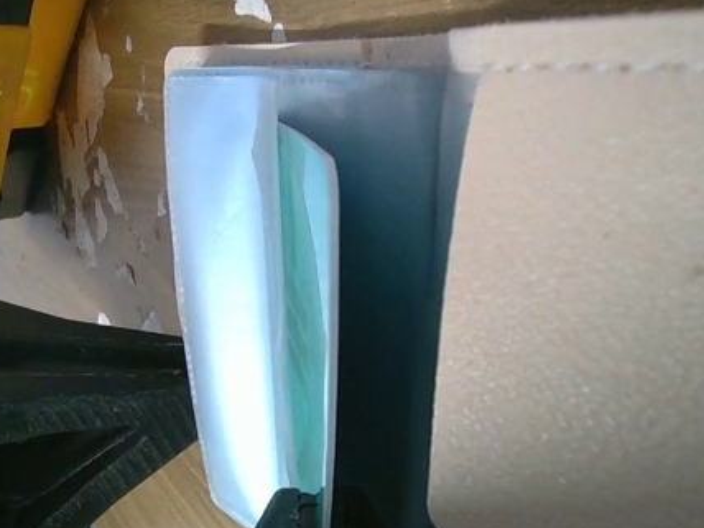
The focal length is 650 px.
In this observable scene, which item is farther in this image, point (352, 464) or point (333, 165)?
point (352, 464)

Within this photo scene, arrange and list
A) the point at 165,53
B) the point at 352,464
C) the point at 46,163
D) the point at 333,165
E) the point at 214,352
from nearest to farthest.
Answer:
the point at 333,165
the point at 352,464
the point at 214,352
the point at 165,53
the point at 46,163

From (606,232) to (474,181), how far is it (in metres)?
0.017

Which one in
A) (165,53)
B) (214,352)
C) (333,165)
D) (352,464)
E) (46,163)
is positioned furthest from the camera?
(46,163)

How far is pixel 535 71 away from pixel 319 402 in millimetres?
50

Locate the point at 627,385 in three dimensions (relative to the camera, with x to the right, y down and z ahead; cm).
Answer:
(2.6, 1.1, 6.1)

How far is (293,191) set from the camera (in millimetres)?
90

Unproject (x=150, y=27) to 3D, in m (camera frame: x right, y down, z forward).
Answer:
(-0.048, -0.056, 0.153)

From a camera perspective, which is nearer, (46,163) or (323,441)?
(323,441)

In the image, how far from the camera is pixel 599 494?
0.065m

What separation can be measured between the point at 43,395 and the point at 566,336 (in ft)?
0.358

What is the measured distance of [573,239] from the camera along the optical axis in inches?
2.49

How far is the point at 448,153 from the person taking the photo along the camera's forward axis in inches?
2.97

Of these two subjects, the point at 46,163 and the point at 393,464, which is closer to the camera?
the point at 393,464

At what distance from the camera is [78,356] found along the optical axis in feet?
0.474

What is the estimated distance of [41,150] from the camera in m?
0.284

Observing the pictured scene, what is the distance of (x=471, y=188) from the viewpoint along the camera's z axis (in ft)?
0.239

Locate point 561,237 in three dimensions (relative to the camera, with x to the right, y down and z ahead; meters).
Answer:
(0.020, -0.002, 0.064)

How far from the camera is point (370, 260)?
0.089 m

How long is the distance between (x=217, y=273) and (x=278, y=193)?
0.031 m

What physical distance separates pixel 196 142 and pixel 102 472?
0.079 meters

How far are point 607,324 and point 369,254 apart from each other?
0.036 metres

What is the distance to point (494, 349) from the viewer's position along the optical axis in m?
0.073
